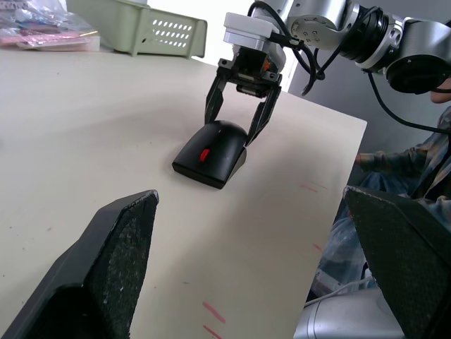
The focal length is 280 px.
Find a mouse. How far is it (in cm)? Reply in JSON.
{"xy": [210, 158], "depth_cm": 27.0}
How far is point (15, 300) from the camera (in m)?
0.13
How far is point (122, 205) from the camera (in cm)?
7.9
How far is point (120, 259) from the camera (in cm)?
6.9
